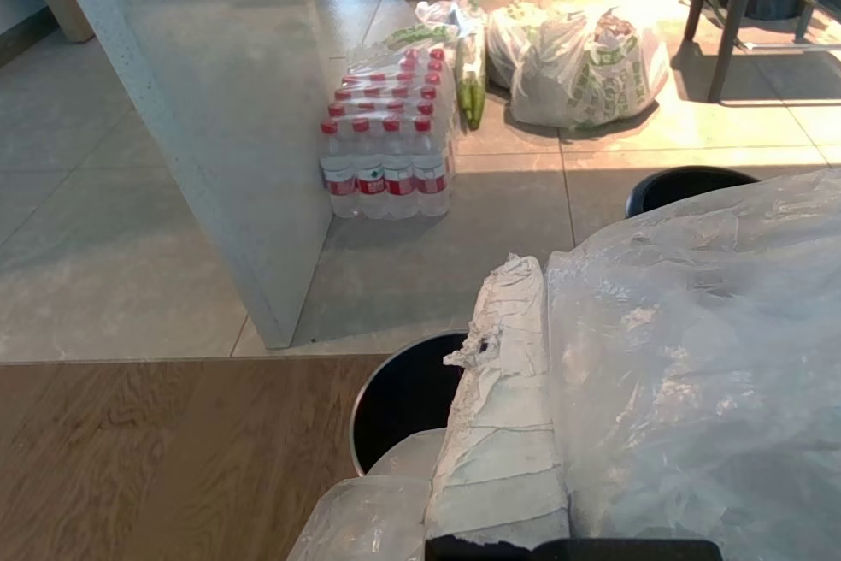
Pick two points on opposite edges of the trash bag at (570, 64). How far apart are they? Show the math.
Physical size ≈ 45.9 cm
Edge pixels: (492, 64), (667, 64)
Size in pixels = 667 - 492 = 175 px
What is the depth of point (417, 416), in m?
0.607
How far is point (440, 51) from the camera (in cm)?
127.7
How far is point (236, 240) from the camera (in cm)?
78.7
